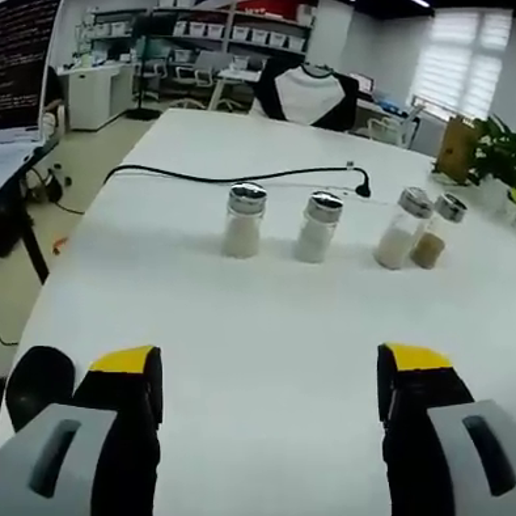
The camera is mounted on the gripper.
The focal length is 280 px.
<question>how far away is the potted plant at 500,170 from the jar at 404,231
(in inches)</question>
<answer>around 29.8in</answer>
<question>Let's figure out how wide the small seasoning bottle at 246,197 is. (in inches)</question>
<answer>around 1.6in</answer>
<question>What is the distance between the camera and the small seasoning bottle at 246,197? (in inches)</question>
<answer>around 12.3in</answer>
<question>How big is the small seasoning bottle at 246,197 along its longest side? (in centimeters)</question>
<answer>around 9.5cm</answer>
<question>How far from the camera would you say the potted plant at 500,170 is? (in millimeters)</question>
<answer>around 724mm</answer>
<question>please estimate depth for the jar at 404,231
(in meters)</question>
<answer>around 0.367m</answer>
